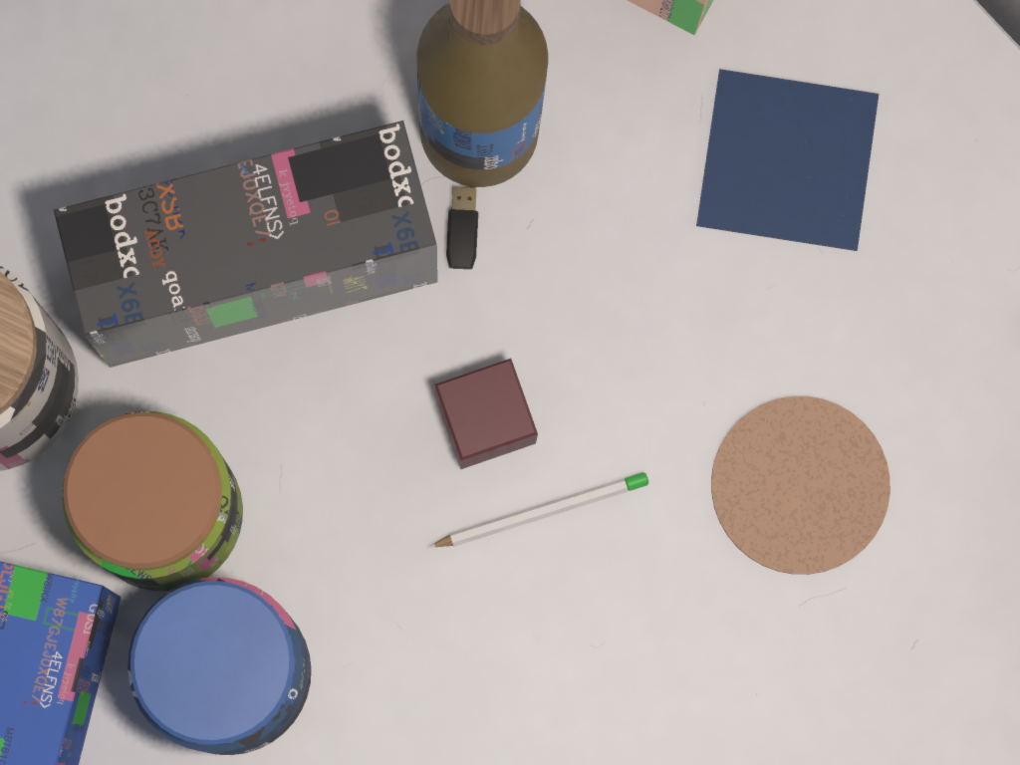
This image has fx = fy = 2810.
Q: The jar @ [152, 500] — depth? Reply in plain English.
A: Estimated at 1.28 meters.
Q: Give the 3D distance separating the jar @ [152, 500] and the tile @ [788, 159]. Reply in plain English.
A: Looks like 0.37 meters.
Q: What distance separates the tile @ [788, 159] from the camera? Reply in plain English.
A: I'd estimate 1.41 meters.
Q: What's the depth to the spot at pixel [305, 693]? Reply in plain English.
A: 1.34 meters or so.
